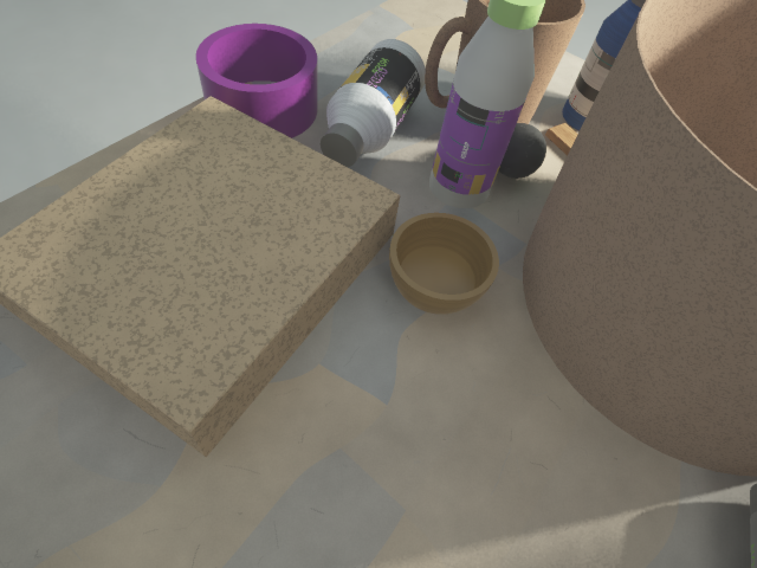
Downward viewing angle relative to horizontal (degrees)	55 deg
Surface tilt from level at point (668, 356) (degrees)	89 deg
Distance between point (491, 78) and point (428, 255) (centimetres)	12.0cm
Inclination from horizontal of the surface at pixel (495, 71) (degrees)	69 deg
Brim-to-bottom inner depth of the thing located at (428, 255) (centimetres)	2.5cm
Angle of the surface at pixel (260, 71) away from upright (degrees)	0 deg
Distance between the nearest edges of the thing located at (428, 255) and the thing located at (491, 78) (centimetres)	3.7cm
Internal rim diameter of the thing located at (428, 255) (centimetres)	6.3cm
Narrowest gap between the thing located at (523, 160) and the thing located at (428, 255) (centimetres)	7.8cm
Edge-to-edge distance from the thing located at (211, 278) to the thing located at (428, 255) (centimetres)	1.0cm
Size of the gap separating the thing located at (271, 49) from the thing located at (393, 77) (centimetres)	1.9cm
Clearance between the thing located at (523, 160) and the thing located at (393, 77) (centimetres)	7.4cm
